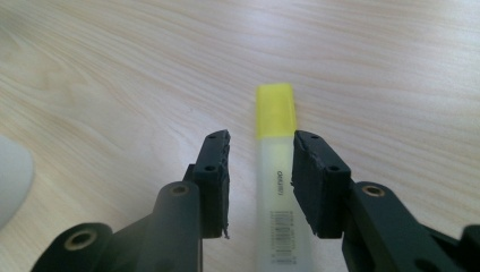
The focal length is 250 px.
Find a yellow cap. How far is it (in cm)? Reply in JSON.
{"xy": [275, 107], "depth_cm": 15.0}
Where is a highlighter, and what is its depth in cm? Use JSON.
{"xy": [284, 247], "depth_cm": 10.9}
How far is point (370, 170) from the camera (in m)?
0.138
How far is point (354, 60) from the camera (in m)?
0.183
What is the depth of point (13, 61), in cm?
24.7
